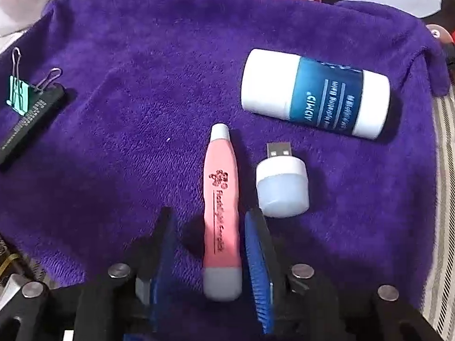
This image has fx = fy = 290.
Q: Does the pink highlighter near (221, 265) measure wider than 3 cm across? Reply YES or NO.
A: NO
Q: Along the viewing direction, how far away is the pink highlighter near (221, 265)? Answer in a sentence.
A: The distance between the camera and the pink highlighter near (221, 265) comes out to 10.8 cm.
